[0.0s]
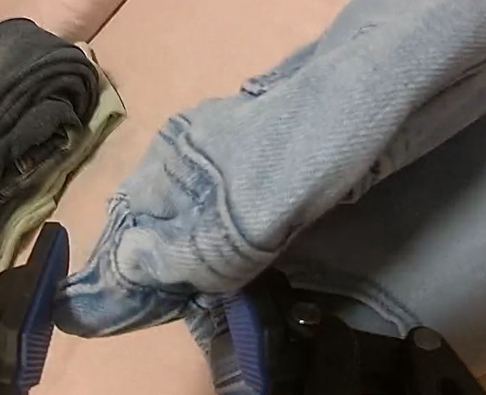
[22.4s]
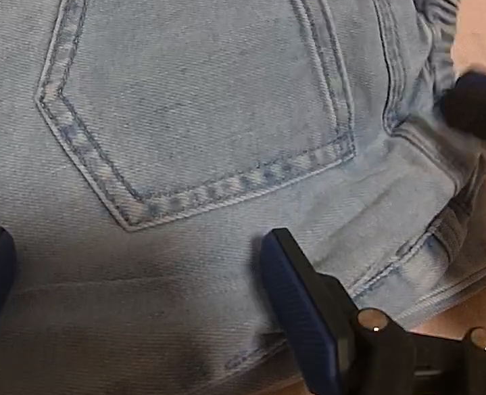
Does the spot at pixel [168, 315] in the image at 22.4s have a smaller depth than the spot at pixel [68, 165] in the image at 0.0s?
yes
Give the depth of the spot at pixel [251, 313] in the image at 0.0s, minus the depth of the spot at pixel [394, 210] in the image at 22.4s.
-1.3 inches
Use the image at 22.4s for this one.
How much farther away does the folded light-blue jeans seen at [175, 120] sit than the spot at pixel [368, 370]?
roughly 1.4 inches
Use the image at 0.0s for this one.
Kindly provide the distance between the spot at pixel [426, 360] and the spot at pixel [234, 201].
roughly 2.1 inches
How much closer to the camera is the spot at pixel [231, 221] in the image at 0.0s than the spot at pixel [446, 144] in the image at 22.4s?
1.9 inches
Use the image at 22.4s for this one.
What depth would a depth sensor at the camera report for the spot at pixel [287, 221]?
roughly 4.4 inches
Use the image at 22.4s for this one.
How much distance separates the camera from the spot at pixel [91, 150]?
roughly 3.8 inches
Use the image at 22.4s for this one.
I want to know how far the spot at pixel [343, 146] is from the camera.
roughly 4.7 inches
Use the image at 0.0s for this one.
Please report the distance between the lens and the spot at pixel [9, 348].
roughly 2.6 inches
